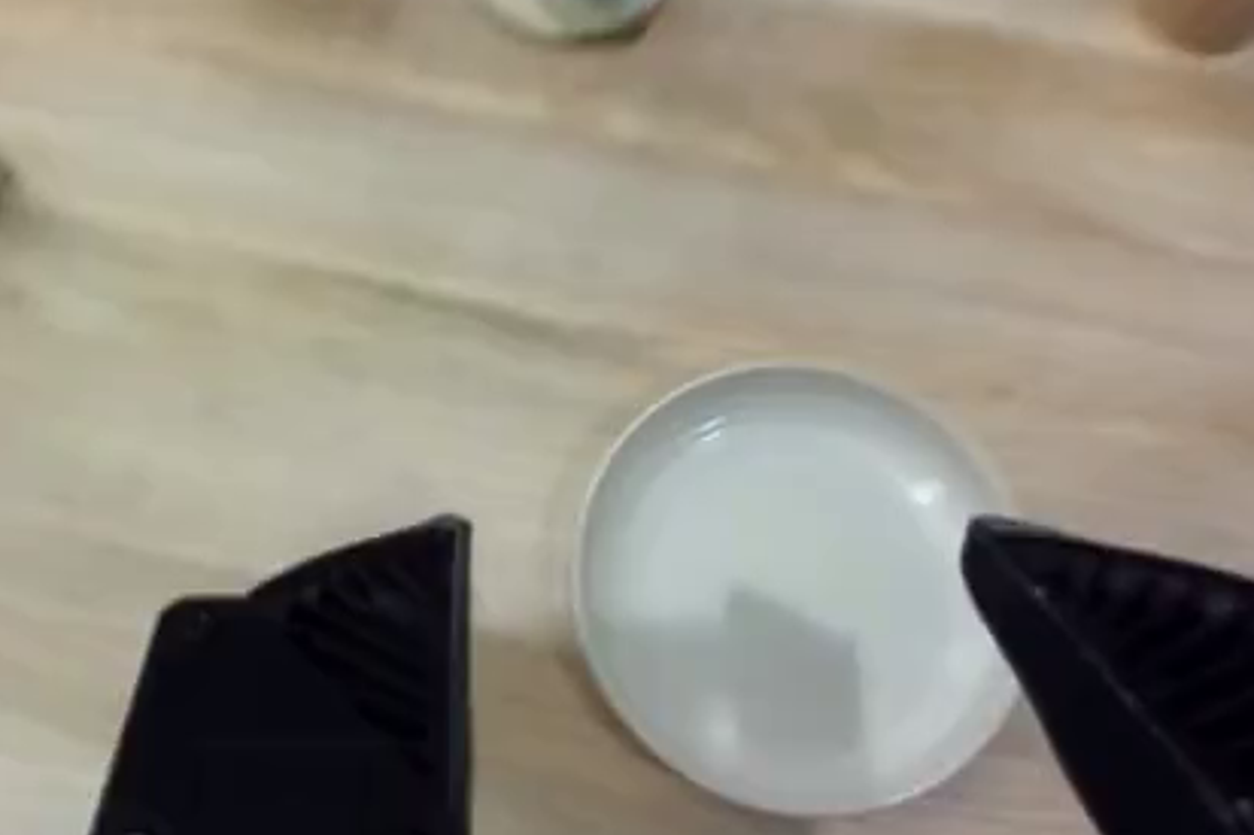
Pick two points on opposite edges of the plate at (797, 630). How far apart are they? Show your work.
True size ≈ 18.1 cm
Edge pixels: (766, 364), (811, 814)
Apparent size = √((811 - 766)² + (814 - 364)²) = 452 px
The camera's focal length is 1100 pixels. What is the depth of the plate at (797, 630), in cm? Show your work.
Distance from the camera = focal length · true size / apparent size = 1100 · 18.1 / 452 = 44.0 cm
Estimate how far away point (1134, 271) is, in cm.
48.1
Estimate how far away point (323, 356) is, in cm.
47.4
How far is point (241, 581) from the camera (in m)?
0.451
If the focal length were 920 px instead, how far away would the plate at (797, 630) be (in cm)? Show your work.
Distance from the camera = focal length · true size / apparent size = 920 · 18.1 / 452 = 36.8 cm
